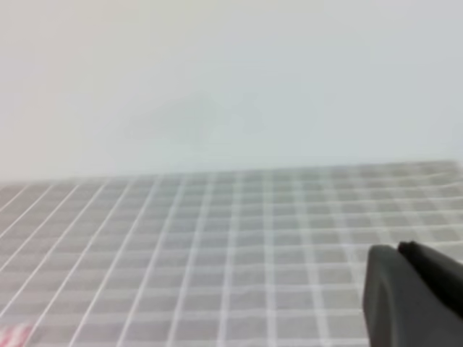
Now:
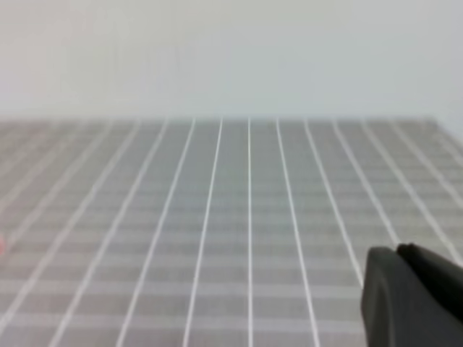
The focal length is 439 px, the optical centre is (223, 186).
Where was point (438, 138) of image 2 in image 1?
[454, 182]
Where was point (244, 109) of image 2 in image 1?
[258, 159]
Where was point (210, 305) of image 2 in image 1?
out of view
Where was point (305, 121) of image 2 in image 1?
[319, 167]
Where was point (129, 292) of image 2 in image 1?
out of view
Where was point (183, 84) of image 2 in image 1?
[198, 138]
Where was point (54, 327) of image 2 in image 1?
out of view
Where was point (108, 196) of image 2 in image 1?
[129, 259]
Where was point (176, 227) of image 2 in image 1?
[197, 291]
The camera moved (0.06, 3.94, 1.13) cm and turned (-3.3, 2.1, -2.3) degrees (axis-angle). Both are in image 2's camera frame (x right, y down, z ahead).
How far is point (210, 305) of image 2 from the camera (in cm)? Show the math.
Same point in image 1: out of view, so can't triangulate
Estimated depth ~ 34.8 cm
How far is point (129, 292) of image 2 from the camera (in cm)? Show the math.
Same point in image 1: out of view, so can't triangulate
Estimated depth ~ 36.3 cm
